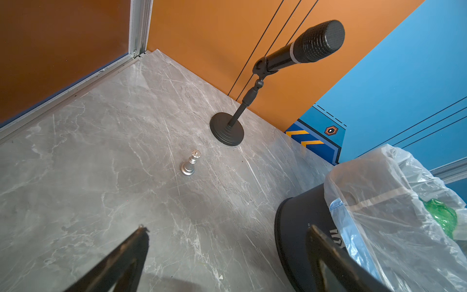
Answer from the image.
How far in front of the tool tip does the mic located at x=321, y=40 sit along the gripper's pointing direction, ignoring sideways offset? Use inches. Digits only. 7.3
Is the mic located at x=321, y=40 located at the right of the gripper, in this picture? yep
Seen from my wrist camera, is the mic located at x=321, y=40 above or below my line, and how far? Use inches. 4.1 up
